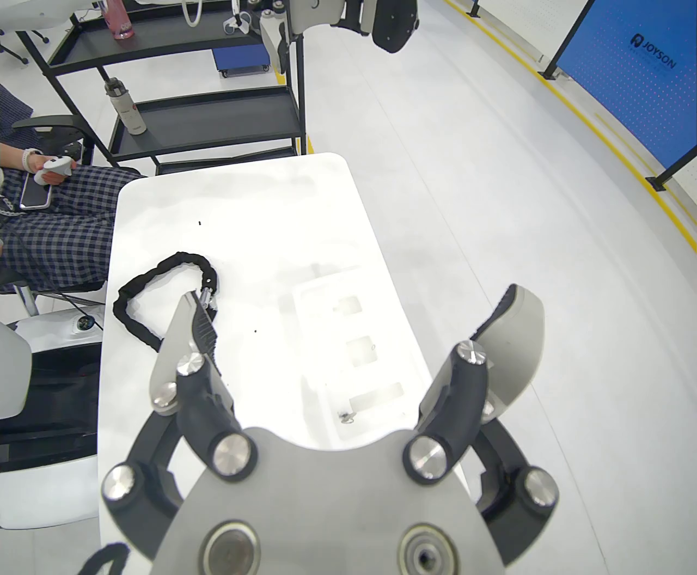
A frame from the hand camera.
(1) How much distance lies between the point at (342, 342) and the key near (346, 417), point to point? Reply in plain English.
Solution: That's roughly 13 centimetres.
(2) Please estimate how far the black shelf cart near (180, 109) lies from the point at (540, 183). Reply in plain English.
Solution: I'd say 207 centimetres.
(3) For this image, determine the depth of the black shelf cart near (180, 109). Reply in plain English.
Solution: It's 111 centimetres away.
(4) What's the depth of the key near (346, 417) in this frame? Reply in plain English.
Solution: Roughly 43 centimetres.
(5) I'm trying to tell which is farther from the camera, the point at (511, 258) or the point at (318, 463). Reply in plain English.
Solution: The point at (511, 258) is deeper.
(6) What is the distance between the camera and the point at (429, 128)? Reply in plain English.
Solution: I'd say 174 centimetres.
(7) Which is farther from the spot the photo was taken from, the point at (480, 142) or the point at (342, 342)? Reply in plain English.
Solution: The point at (480, 142), it's more distant.
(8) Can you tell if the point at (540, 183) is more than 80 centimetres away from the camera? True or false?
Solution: true
